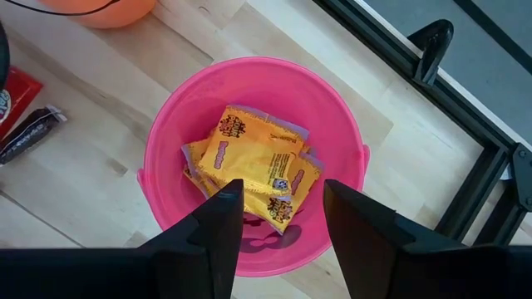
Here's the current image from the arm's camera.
To line up with the pink bucket at column 174, row 158, the gripper must shift left.
Ignoring sideways offset, the pink bucket at column 174, row 158 is ahead of the fingertips along the gripper's axis by 0.105 meters.
